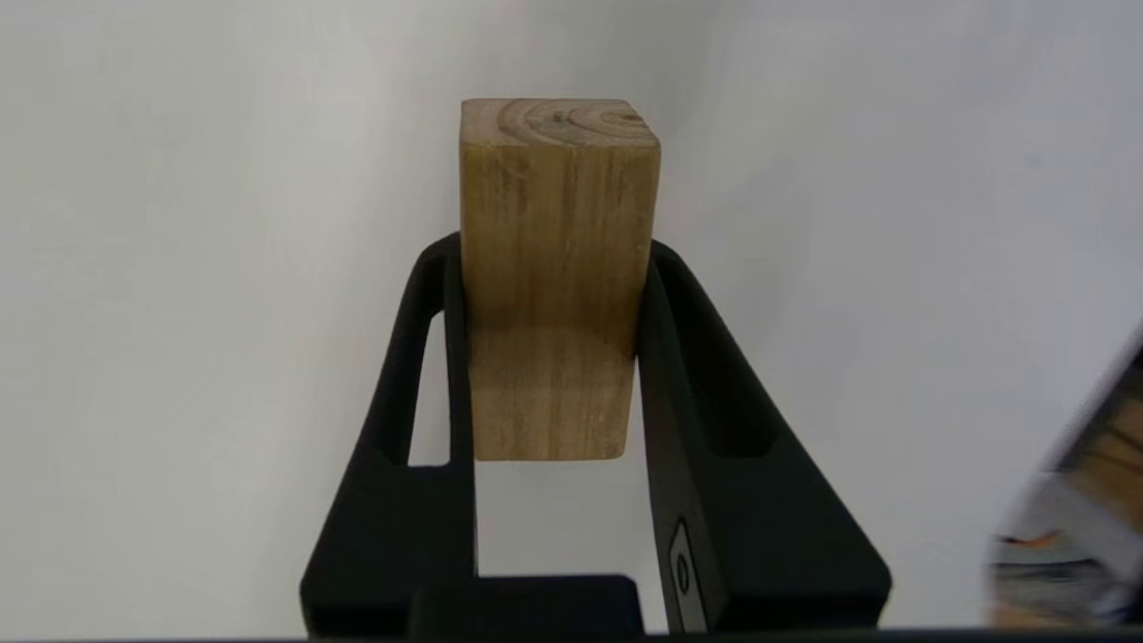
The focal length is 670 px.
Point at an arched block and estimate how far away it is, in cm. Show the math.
Location: (558, 266)
Edges: (462, 279), (644, 279)
Apparent span = 644 - 462 = 182 px
True span: about 2.8 cm
Depth = focal length * true span / apparent span = 670 * 2.8 / 182 = 10.3 cm
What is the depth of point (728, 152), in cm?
18.6
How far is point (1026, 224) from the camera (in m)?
0.196
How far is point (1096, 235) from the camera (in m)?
0.198
